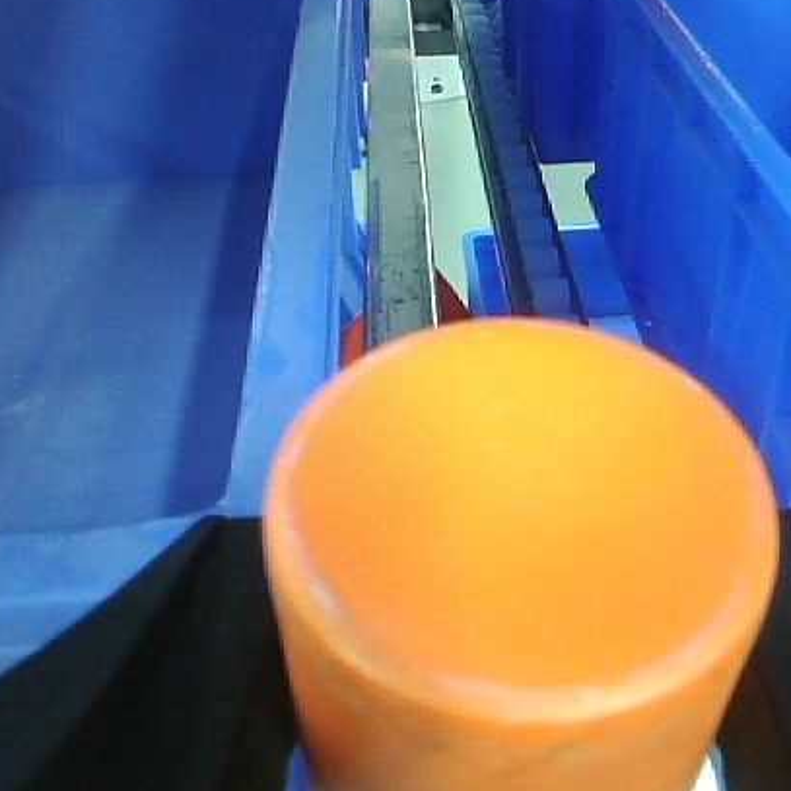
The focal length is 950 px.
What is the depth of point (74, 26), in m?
0.527
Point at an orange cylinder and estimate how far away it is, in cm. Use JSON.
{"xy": [523, 539], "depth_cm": 8.2}
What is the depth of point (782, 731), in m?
0.074
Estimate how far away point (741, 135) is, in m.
0.323
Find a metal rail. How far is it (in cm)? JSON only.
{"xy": [399, 208], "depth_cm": 54.3}
